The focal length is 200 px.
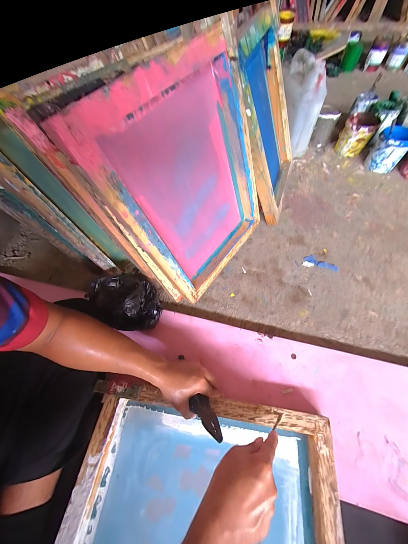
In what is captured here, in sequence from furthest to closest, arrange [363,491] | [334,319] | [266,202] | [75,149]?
[266,202]
[334,319]
[363,491]
[75,149]

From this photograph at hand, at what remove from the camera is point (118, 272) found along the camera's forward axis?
0.573m

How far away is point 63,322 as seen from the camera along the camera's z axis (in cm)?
35.6

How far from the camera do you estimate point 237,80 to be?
403 mm

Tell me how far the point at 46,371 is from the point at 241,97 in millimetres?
700

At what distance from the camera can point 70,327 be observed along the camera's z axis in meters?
0.361

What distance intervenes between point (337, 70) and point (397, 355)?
69.14 inches

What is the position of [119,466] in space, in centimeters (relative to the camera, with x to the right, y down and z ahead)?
(-17.6, 40.5, 41.1)

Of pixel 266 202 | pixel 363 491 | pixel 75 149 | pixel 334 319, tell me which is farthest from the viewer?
pixel 266 202

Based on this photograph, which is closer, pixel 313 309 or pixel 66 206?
pixel 66 206

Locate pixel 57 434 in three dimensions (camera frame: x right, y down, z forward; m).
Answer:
(-0.291, 0.322, 0.392)

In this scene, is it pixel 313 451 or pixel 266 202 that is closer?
pixel 313 451

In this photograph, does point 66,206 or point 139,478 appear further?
point 66,206

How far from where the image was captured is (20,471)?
1.163ft

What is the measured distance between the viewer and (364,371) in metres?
0.463

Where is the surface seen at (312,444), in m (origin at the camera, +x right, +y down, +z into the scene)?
(0.211, 0.337, 0.385)

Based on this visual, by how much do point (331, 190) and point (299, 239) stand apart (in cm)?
28.8

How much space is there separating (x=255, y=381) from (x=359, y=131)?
1.013 m

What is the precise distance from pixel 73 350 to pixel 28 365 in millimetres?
117

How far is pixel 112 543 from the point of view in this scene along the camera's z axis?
1.162 ft

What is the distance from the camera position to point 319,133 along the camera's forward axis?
871 mm

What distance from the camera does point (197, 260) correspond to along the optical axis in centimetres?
57.4

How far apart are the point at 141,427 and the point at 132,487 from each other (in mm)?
95
